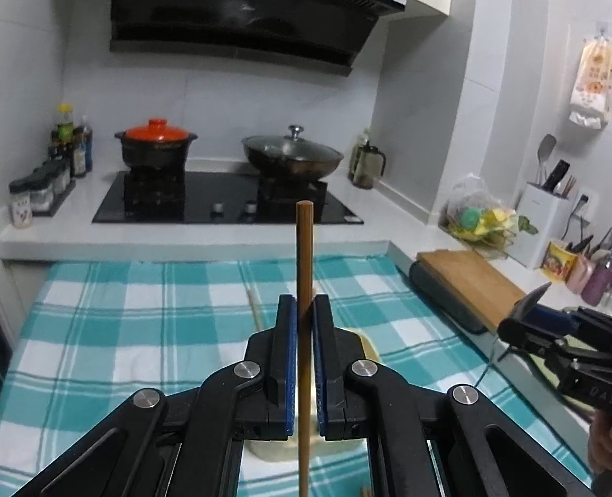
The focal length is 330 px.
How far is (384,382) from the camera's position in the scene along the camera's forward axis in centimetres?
7.7

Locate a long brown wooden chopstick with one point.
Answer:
(303, 347)

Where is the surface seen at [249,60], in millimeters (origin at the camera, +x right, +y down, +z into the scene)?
(-204, -677, 1026)

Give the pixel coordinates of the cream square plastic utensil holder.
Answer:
(369,347)

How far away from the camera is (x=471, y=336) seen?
60.4cm

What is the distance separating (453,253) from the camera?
822 mm

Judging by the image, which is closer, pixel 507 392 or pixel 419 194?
pixel 507 392

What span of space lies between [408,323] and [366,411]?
2.070 ft

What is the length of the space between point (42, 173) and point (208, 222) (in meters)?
0.49

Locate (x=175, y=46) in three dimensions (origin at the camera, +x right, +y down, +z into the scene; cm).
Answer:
(-45.1, -68.4, 89.6)

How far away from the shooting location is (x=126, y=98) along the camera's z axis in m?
0.94

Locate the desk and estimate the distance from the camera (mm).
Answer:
[134, 337], 484 mm

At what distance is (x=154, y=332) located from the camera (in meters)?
0.51

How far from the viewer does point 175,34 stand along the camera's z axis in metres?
0.81

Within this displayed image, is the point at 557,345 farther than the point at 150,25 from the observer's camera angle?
No

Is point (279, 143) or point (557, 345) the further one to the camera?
point (279, 143)

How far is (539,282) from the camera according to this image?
80.0 cm

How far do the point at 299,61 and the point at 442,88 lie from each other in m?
0.54

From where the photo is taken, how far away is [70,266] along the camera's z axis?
58.4 centimetres

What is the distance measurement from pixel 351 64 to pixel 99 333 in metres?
1.15
